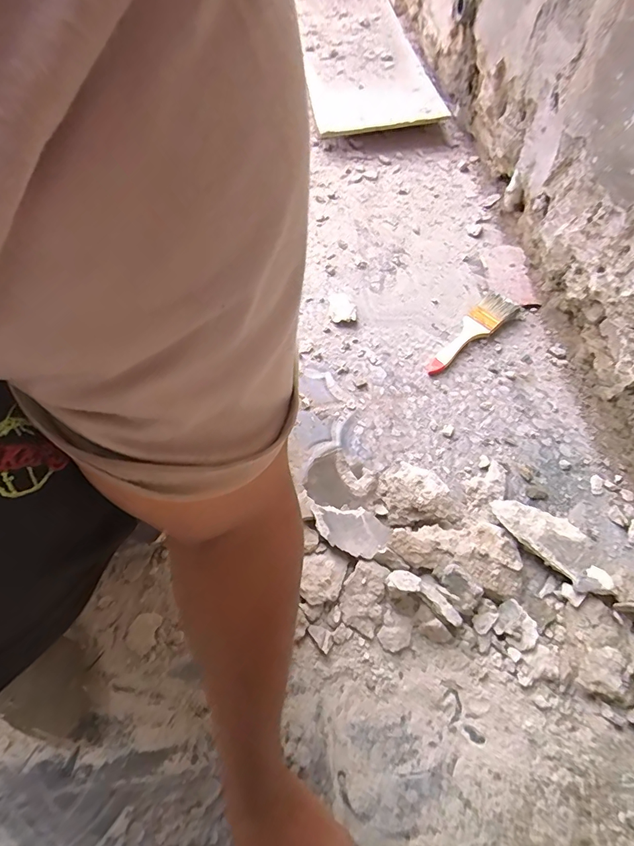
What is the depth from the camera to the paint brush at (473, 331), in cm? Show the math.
Edges: (426, 372), (511, 301)
Actual size across the line of sight ≈ 15.5 cm
Apparent size = sqrt((511 - 426)^2 + (372 - 301)^2) = 111 px
Focal length ≈ 430 px
Distance = focal length * actual size / apparent size = 430 * 15.5 / 111 = 60.0 cm
